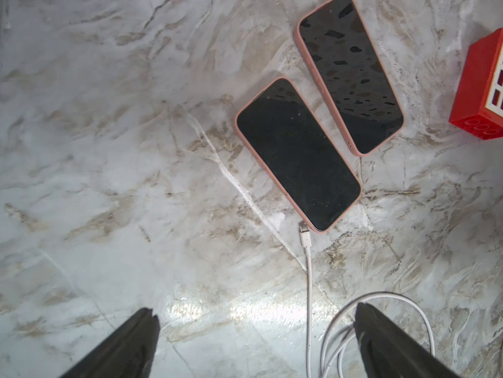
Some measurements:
1. right or left: where does the pink case seen at (265, 88) have to go to get to the white grid seen at (500, 108)?
Right.
2. For the gripper to move toward the white grid seen at (500, 108), is the correct image-space direction up or down?
Up.
3. Would advancing the gripper 20 inches along its pointing direction carry the fingertips beyond the point level with the white grid seen at (500, 108)? True or false?
True.
